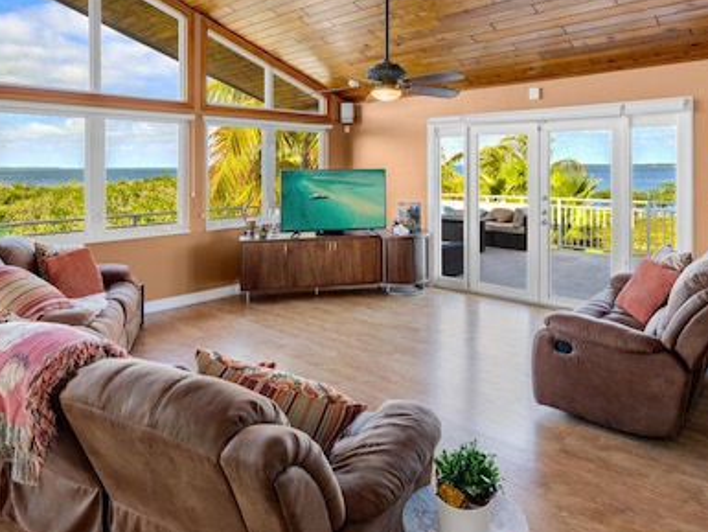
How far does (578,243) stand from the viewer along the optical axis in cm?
606

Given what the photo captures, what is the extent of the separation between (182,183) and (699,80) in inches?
204

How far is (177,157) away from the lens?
652cm

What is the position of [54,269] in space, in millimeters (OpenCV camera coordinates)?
(-2250, 21, 4575)

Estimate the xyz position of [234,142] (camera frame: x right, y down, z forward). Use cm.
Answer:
(-140, -146, 701)

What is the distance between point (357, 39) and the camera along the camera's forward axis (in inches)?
239

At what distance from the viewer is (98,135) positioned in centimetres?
589

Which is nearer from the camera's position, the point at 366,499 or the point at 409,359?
the point at 366,499

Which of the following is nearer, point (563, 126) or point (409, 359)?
point (409, 359)

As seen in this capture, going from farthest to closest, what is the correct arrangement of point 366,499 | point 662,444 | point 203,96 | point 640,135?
point 203,96 > point 640,135 > point 662,444 > point 366,499

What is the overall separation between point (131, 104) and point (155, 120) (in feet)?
1.00

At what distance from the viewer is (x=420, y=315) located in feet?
19.5

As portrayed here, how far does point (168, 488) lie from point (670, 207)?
5.12 m

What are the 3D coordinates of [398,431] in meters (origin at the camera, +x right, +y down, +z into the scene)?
(0.15, 0.53, 1.92)

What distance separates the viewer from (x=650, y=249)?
5.48 m

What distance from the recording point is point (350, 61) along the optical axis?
665cm

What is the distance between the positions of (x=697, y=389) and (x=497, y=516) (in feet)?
7.83

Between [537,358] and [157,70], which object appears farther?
[157,70]

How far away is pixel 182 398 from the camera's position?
4.79ft

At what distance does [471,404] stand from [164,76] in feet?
15.6

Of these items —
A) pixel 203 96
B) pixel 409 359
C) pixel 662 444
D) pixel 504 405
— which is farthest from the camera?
pixel 203 96

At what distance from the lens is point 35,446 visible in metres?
1.71

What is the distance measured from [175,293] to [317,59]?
3.11 m
